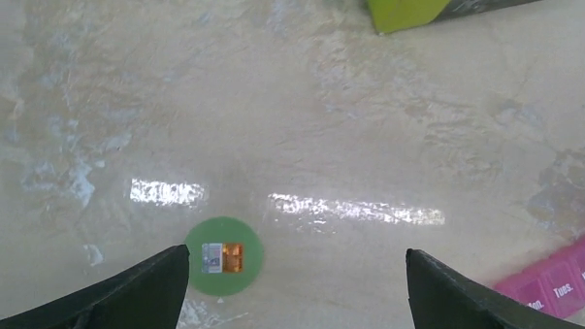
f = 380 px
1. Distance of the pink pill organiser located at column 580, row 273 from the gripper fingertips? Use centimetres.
Close to 24.9 centimetres.
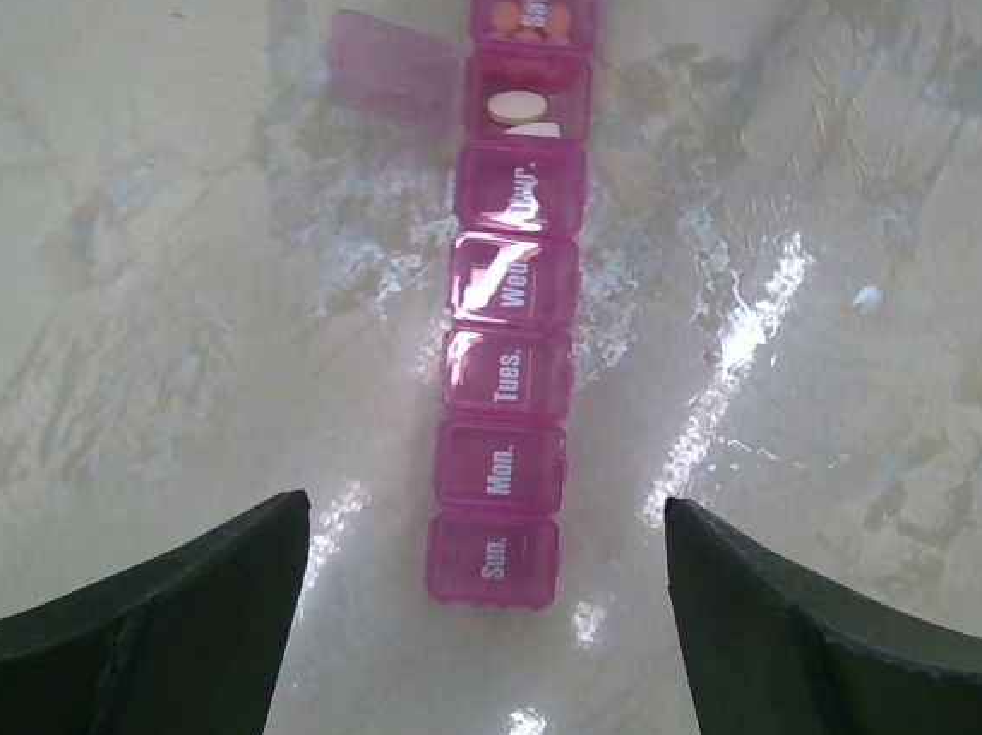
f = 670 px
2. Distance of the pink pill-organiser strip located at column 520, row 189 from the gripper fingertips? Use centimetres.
Close to 10.5 centimetres.
